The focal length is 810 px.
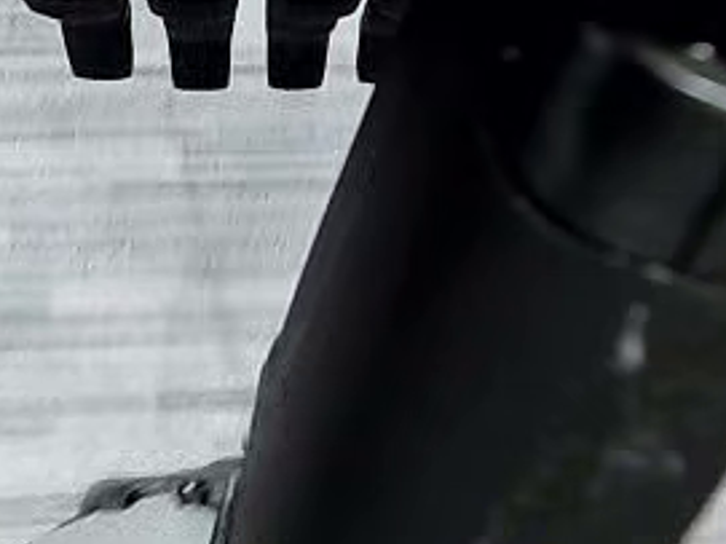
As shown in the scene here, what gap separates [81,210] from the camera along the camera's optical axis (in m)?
0.65

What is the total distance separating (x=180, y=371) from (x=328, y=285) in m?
0.59

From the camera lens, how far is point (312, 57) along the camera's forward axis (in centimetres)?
15.8

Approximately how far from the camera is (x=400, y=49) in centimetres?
6.0

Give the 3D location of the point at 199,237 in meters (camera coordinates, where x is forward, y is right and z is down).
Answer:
(0.663, -0.136, -0.028)

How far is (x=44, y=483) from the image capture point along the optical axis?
599mm

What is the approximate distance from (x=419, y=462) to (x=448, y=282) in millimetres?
14

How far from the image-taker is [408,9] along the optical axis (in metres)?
0.06

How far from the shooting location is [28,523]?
1.935 feet

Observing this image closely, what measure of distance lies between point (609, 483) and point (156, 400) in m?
0.60

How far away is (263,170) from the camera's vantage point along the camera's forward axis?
68.8 centimetres

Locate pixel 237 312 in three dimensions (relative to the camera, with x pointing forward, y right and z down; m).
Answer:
(0.652, -0.102, 0.032)

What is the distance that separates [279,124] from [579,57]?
67.0 centimetres

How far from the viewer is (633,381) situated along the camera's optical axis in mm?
53

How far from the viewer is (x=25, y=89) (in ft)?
2.22

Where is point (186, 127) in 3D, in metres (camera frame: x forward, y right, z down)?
(0.688, -0.154, -0.126)

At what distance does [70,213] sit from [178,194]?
0.299ft
